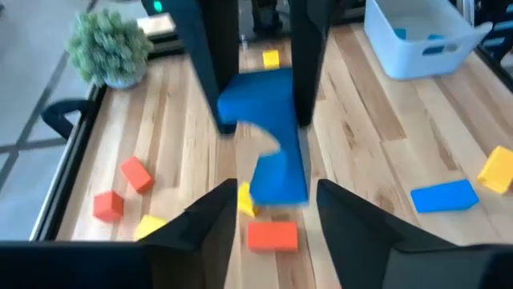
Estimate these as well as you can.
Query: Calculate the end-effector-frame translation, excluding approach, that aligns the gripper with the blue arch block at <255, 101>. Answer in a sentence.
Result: Jog 0.4 inches left and 1.5 inches up.
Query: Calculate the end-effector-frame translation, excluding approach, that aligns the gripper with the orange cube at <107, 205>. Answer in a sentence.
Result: Jog 8.9 inches left and 5.8 inches down.
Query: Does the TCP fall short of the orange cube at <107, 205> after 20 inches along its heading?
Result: no
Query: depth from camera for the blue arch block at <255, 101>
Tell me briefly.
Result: Maybe 3.9 inches.
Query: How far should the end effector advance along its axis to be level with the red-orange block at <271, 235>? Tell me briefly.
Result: Around 6.4 inches to go.
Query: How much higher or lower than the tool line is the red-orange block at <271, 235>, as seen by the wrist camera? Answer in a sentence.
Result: Offset is 6.0 inches down.
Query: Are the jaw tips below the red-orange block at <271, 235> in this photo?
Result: No.
